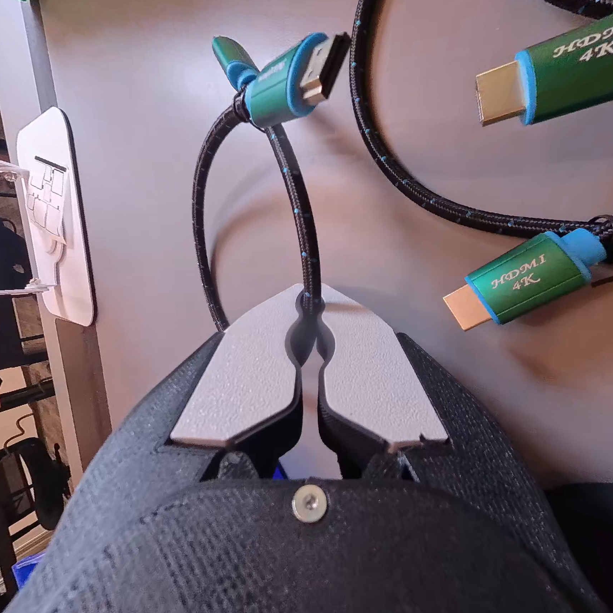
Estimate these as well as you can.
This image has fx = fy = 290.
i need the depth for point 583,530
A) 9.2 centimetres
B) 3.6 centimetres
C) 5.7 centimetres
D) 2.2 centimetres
A
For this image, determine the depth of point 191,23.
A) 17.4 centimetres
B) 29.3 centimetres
A
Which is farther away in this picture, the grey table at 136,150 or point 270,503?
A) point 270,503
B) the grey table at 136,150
B
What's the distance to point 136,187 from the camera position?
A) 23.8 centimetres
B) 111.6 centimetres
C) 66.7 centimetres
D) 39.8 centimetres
A
